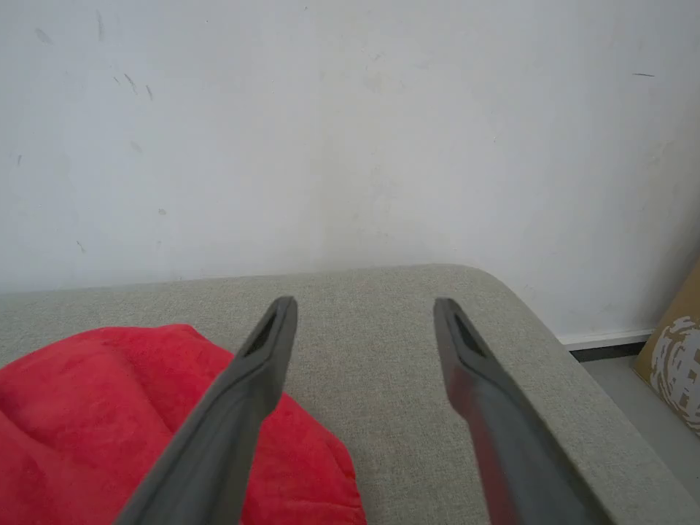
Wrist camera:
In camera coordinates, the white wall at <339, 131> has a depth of 18.5 in.
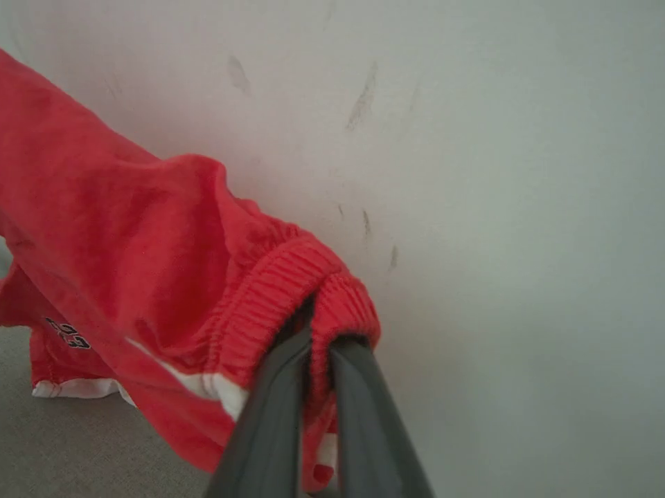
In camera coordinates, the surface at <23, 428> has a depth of 9.9 in.
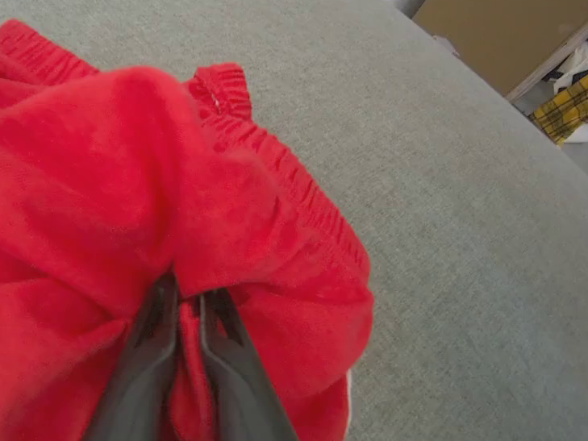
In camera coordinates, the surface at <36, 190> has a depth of 3.5 in.
